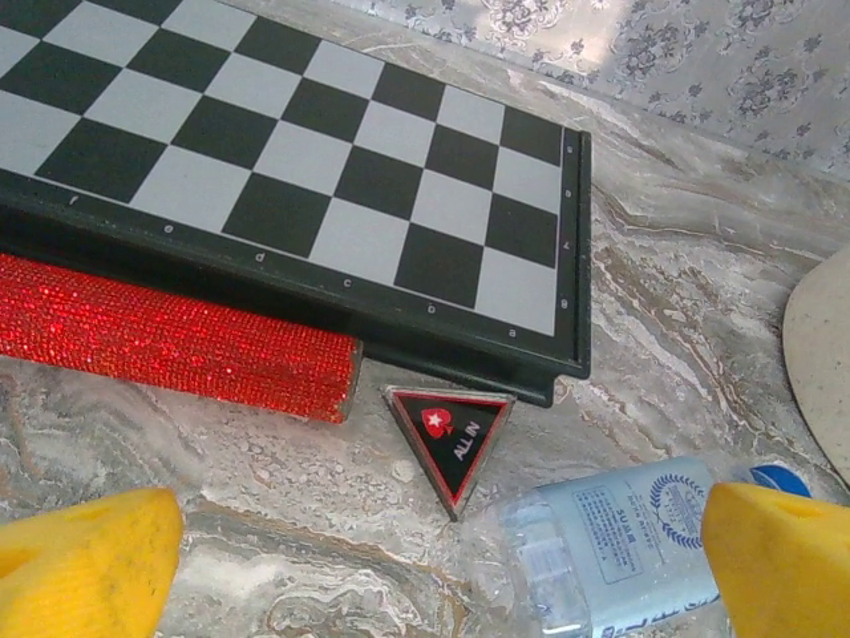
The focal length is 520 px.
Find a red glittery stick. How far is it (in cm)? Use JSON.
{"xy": [72, 319], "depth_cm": 19.4}
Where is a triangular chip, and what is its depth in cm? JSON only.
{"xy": [449, 428], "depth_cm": 24.8}
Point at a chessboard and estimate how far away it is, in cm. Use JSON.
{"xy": [202, 149], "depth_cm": 24.7}
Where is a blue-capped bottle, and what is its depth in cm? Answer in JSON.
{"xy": [591, 557], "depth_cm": 18.4}
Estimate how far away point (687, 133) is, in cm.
44.9
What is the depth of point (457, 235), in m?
0.26
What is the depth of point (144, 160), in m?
0.23
